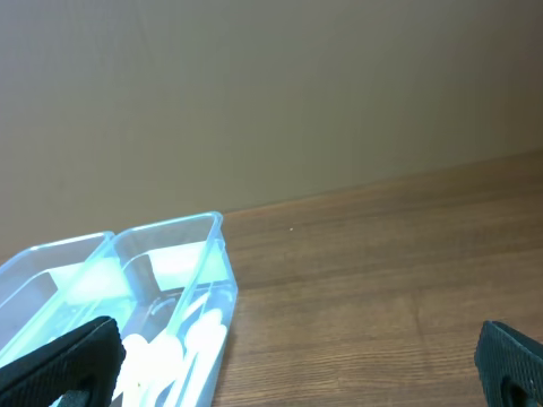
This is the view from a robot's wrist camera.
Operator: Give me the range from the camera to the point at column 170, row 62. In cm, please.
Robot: 55.4 cm
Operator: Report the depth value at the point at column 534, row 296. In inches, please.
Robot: 12.2 in
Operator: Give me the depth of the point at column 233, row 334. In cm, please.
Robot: 37.7 cm
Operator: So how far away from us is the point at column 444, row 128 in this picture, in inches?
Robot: 22.0 in
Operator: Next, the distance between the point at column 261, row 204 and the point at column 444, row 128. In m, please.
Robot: 0.325 m
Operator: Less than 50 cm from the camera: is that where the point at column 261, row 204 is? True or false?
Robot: False
